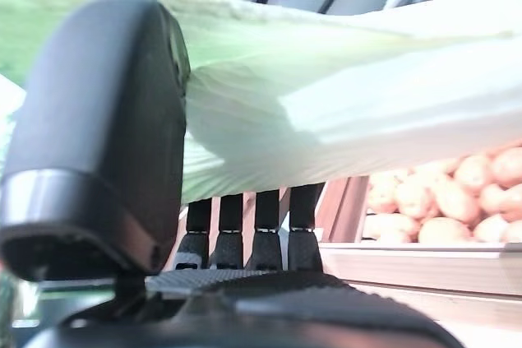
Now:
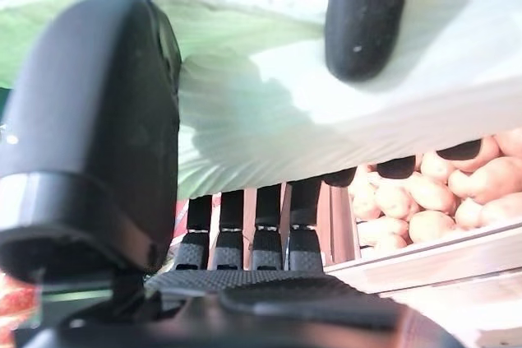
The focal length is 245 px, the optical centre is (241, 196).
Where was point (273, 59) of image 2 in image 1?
out of view
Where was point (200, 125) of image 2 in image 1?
moved
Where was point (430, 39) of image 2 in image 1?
out of view
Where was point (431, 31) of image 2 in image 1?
out of view
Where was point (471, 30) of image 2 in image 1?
out of view
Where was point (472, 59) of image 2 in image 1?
out of view
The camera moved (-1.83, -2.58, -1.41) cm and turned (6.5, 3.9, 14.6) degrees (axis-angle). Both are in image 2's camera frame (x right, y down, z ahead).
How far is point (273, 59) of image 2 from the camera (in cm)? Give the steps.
Match in image 1: out of view, so can't triangulate
Depth ≈ 9.2 cm
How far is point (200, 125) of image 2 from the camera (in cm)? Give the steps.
Match in image 1: it moved, so can't triangulate
Depth ≈ 9.7 cm
